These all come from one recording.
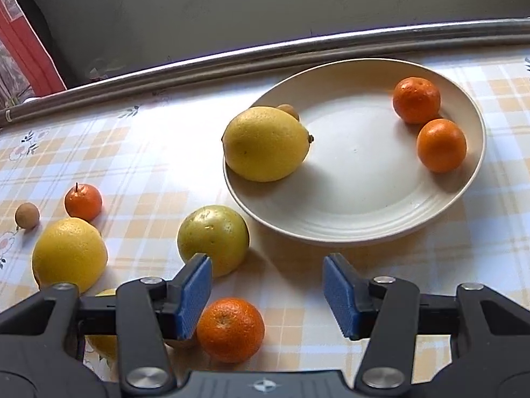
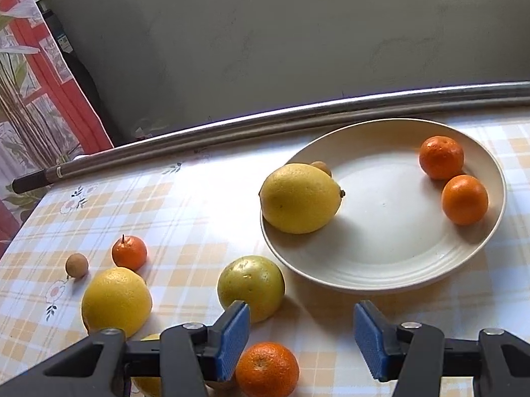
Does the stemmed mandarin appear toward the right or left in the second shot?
left

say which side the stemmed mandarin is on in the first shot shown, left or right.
left

